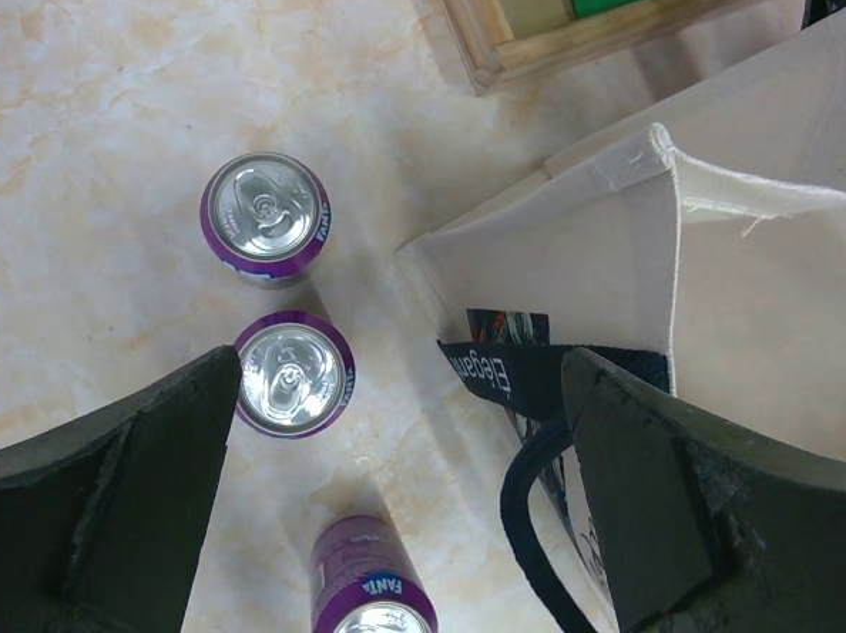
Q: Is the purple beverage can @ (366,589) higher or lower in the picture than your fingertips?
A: Lower.
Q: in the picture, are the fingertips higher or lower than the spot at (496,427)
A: Higher.
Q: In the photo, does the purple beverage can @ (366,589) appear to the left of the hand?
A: Yes.
